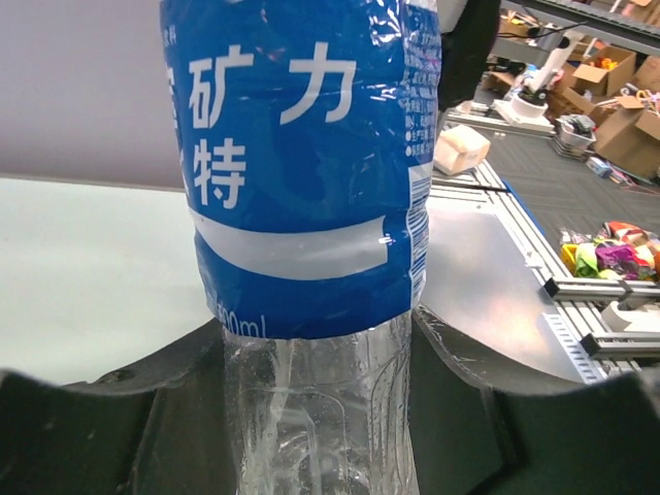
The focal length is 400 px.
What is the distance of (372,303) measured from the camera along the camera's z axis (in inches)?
3.41

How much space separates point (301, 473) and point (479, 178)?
99.4cm

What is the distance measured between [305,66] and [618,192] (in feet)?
11.936

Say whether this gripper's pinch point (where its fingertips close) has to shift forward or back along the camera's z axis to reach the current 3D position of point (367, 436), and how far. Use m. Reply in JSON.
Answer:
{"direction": "back", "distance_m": 0.044}

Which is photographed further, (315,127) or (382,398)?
(382,398)

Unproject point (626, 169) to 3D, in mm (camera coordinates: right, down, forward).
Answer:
(2453, -678, 3340)

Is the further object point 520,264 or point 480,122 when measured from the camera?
point 480,122

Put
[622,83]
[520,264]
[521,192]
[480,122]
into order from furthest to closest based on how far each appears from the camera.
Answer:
[622,83] > [521,192] > [480,122] > [520,264]

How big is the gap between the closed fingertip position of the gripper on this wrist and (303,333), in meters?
0.063

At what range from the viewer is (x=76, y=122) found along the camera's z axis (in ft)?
2.241

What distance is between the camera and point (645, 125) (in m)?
3.100

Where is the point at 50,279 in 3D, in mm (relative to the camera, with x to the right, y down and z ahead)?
(-382, 40, 538)

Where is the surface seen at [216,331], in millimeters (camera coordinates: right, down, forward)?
(-30, 21, 102)

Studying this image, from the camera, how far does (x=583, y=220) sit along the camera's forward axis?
254.3 centimetres

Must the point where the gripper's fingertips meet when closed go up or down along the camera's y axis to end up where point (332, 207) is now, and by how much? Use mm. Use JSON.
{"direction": "up", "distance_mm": 26}

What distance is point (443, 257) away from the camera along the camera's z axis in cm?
74.3

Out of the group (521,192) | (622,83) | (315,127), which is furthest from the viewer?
(622,83)

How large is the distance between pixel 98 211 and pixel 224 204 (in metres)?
0.672

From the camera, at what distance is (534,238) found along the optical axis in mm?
852

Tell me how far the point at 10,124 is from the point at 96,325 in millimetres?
421

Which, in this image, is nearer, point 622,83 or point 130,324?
point 130,324

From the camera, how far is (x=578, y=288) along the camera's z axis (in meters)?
0.724

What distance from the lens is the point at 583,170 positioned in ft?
10.319

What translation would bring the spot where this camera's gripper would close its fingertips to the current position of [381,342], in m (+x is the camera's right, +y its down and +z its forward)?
(0.013, 0.005, -0.052)

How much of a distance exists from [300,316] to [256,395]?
0.029 meters

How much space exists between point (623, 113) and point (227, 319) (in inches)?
161.83

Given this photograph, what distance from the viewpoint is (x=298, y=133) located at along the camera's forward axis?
76 mm
